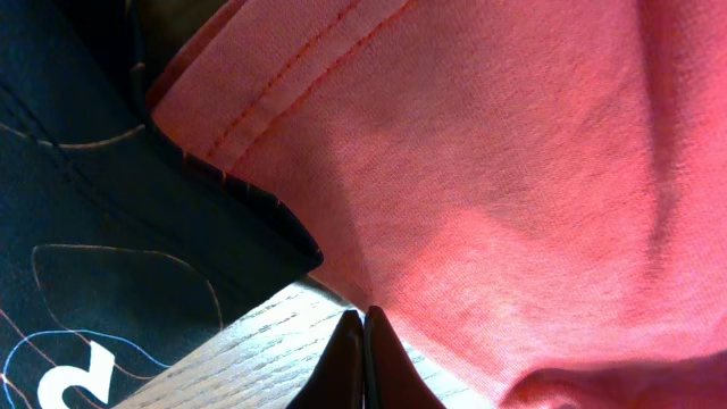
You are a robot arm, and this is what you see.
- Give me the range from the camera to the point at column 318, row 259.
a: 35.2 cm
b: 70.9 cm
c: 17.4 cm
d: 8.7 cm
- d
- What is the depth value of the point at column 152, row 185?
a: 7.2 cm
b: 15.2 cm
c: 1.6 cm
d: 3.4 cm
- a
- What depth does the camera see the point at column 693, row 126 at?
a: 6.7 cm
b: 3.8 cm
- a
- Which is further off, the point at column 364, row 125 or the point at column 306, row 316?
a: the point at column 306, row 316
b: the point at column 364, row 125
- a
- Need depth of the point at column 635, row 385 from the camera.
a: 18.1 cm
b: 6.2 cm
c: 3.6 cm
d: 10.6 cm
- d
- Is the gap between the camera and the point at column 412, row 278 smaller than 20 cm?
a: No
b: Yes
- b
